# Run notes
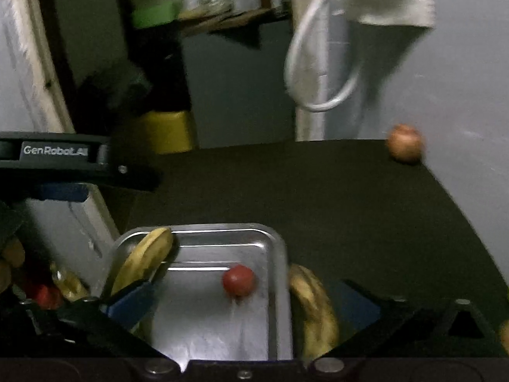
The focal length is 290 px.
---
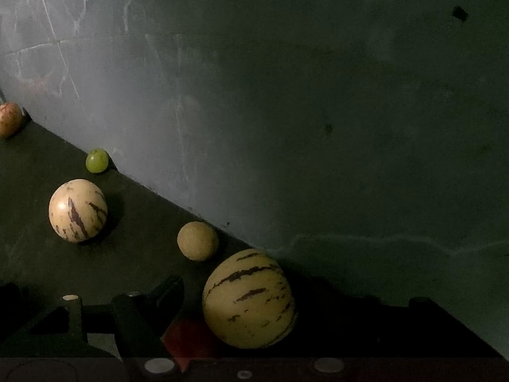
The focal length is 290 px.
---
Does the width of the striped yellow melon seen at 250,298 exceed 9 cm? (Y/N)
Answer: N.
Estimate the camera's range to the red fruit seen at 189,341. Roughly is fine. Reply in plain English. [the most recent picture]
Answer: Depth: 14 cm.
